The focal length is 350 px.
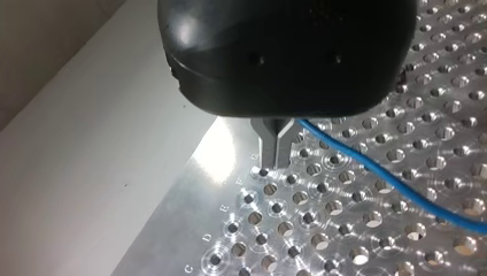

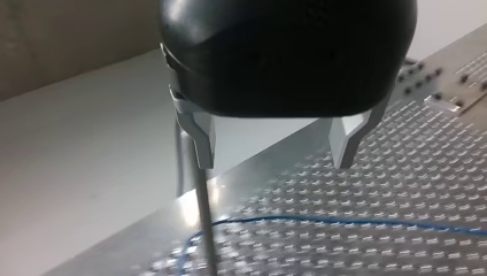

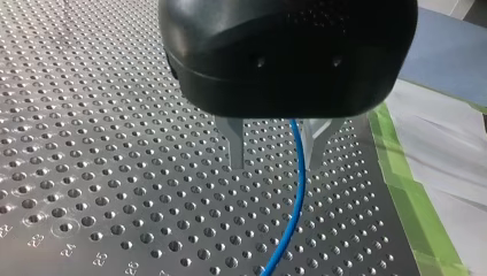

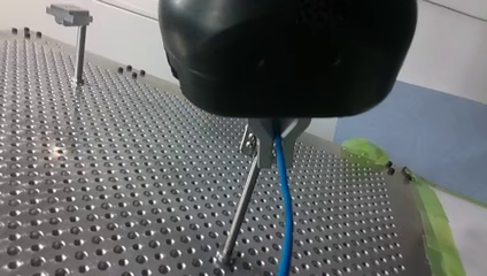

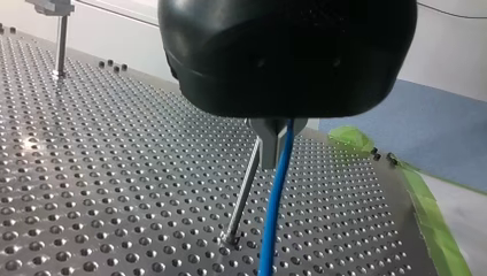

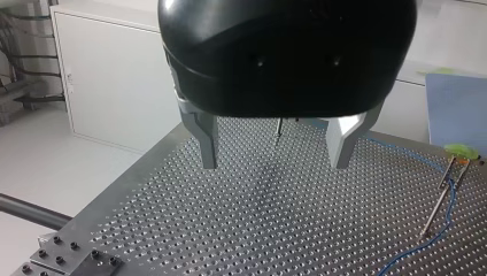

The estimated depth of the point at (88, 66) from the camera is 1.76 meters.
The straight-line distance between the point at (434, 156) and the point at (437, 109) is 0.33 meters.
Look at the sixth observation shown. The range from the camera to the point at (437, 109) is 1.18 meters.
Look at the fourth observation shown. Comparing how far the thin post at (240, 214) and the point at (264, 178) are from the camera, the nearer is the thin post at (240, 214).
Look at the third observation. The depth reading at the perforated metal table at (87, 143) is 0.30 meters.
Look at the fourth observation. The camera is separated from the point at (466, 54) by 1.10 meters.
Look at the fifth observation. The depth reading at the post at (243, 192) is 0.28 meters.
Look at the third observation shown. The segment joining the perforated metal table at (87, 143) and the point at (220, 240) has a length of 0.15 meters.
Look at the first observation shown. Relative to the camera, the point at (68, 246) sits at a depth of 1.27 meters.
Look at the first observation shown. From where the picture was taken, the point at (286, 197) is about 0.20 meters away.
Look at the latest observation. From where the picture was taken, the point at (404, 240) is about 0.64 meters away.
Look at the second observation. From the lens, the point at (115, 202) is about 1.37 meters away.
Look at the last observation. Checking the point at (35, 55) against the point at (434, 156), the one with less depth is the point at (434, 156).
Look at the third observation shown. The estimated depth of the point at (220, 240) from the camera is 0.25 meters.
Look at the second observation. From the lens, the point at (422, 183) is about 0.37 meters away.
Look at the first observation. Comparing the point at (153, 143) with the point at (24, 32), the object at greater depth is the point at (24, 32).
